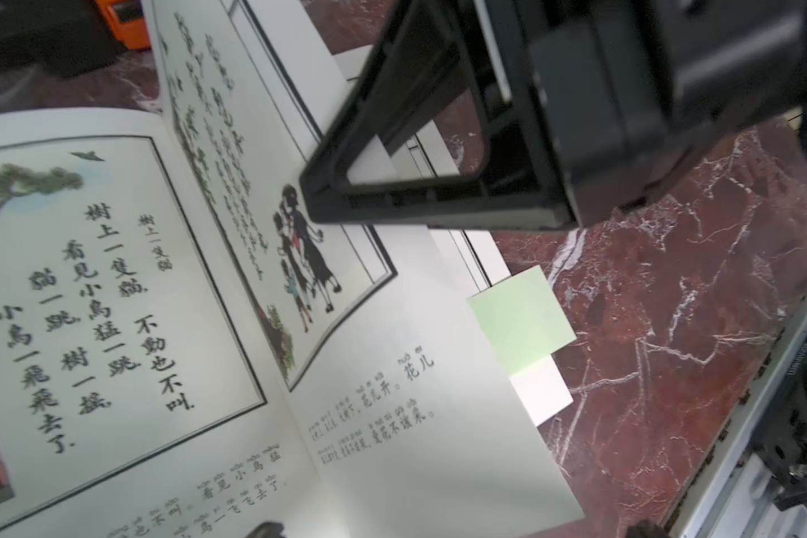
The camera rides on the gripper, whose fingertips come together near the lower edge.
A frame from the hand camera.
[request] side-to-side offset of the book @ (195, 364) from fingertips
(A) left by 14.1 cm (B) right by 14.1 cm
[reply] (A)
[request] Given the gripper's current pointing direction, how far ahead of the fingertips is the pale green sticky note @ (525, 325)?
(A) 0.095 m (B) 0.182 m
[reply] (B)
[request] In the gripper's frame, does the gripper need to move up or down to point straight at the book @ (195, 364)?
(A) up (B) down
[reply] (B)
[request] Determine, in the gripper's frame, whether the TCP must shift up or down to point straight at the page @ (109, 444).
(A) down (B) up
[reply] (A)
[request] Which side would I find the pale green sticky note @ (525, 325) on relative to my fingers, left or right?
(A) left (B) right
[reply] (B)
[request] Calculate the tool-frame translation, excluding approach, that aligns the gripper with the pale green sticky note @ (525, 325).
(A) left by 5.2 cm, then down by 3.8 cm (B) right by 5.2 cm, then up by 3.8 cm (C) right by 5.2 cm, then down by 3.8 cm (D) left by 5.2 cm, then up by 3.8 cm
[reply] (C)
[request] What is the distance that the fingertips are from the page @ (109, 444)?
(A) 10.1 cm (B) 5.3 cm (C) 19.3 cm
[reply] (C)
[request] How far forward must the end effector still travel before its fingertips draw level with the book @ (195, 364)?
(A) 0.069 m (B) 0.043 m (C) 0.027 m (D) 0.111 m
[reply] (D)
